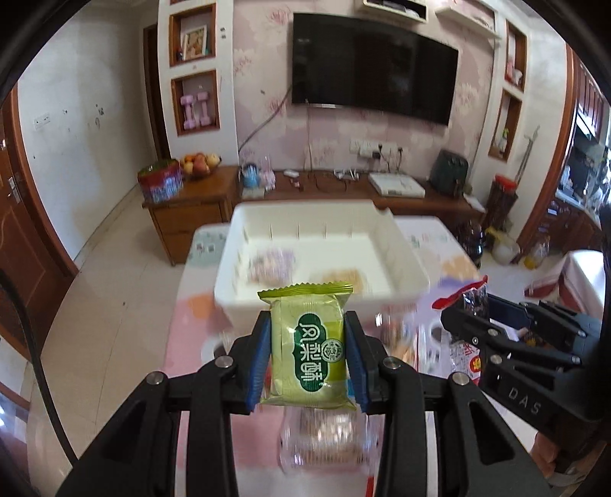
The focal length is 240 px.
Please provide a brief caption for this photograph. Gripper holding a green packet
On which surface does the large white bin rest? On the covered table
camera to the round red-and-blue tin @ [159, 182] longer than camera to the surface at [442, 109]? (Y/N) N
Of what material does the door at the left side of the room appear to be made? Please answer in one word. Wood
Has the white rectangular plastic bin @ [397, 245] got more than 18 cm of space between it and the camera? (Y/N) Y
